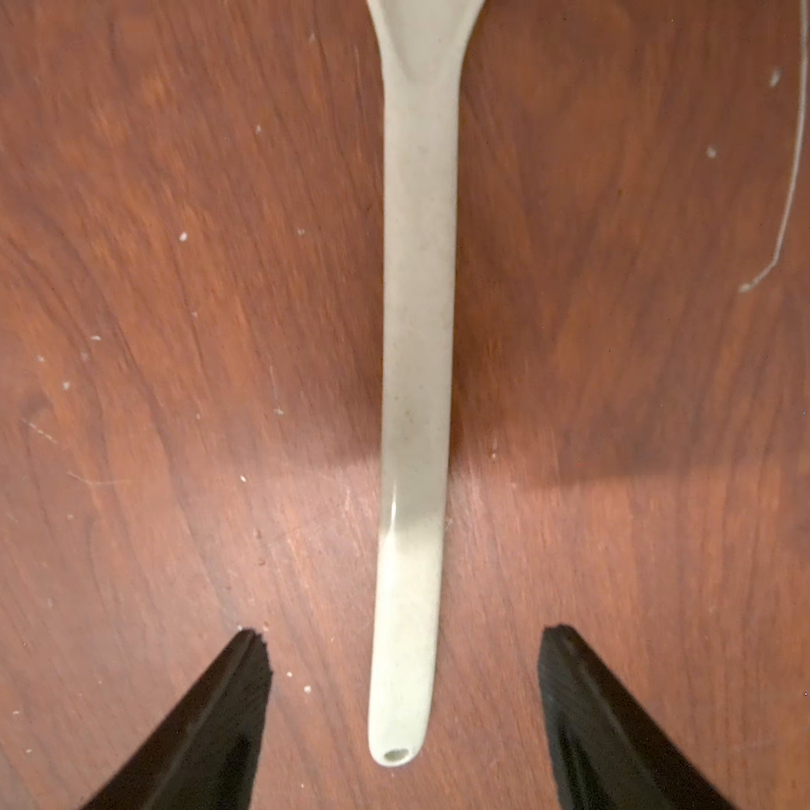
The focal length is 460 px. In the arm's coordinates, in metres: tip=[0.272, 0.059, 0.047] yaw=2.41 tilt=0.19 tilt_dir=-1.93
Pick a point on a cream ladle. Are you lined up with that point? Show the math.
Cream ladle: pixel (423, 29)
Where the gripper would land: (420, 560)
Error right in the image ≈ 0.000 m
Error up in the image ≈ 0.115 m
Image right, in the arm's axes = (cos(yaw), sin(yaw)) = (cos(2.41), sin(2.41)) = (-0.744, 0.668)
Image up, in the arm's axes = (-sin(yaw), cos(yaw)) = (-0.668, -0.744)
Move = error right · image right + error up · image up = 0.000 · (-0.744, 0.668) + 0.115 · (-0.668, -0.744) = (-0.077, -0.086) m
New position = tip + move = (0.272, 0.059) + (-0.077, -0.086) = (0.195, -0.027) m
Distance to move = √((-0.077)² + (-0.086)²) = 0.115 m
Lined up (within 0.02 m)? 0.115 ≥ 0.02, so no
